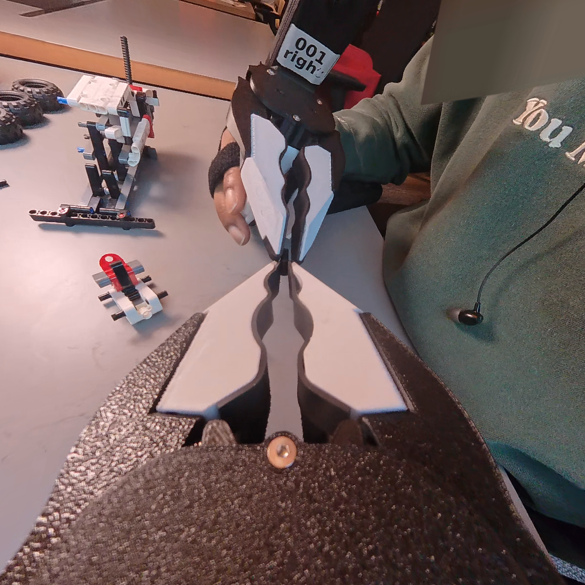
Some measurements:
Prompt: Next: the surface at (235,280) or the grey table at (53,366), which is closer to the camera?
Response: the grey table at (53,366)

Prompt: Range to the surface at (101,398), in inches?
Response: 6.2 in

Prompt: Distance of the surface at (405,101) from camera < 30 in? (Y/N)
Response: Y

Prompt: Give the depth of the surface at (508,463) relative to the camera. [inches]
Response: 7.0 in

Prompt: Where along the depth axis is the surface at (38,95), counting from the camera, in inches?
Response: 13.5 in

Prompt: What's the depth of the surface at (64,163) in this frame, in inches?
Response: 11.7 in

Prompt: How far back from the lens is the surface at (519,221), in inches?
Response: 7.1 in

Prompt: how far between the grey table at (53,366) and the surface at (101,398)
[inches]
Response: 1.6 in

